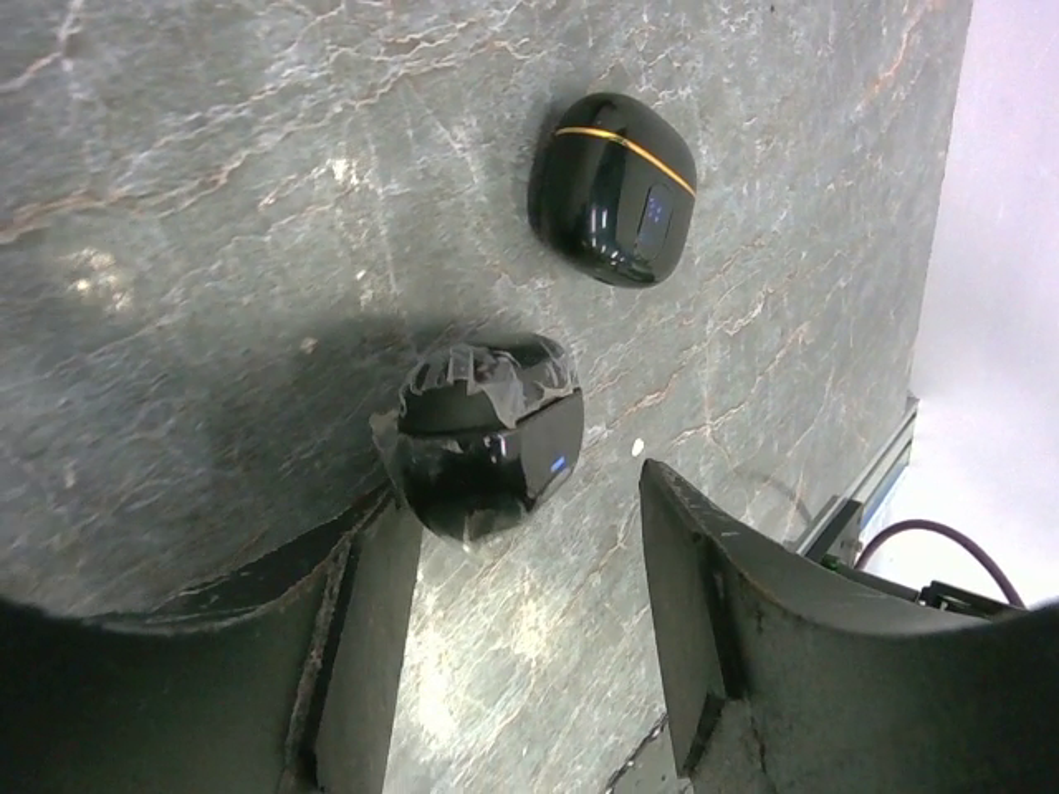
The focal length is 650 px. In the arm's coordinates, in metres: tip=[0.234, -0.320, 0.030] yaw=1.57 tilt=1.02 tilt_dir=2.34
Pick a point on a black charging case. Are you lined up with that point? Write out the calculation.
Black charging case: at (613, 186)
Where the gripper would land, going straight down: (461, 458)
Gap right in the image ≈ 0.029 m
Gap up in the image ≈ 0.066 m
Image right, in the arm's axes = (cos(yaw), sin(yaw)) = (cos(1.57), sin(1.57)) = (0.001, 1.000)
Image up, in the arm's axes = (-sin(yaw), cos(yaw)) = (-1.000, 0.001)
Move = gap right · image right + gap up · image up = 0.029 · (0.001, 1.000) + 0.066 · (-1.000, 0.001) = (-0.066, 0.029) m
New position = tip + move = (0.234, -0.320) + (-0.066, 0.029) = (0.168, -0.291) m
Distance to move = √((-0.066)² + 0.029²) = 0.072 m
Lined up (within 0.02 m)? 0.072 ≥ 0.02, so no
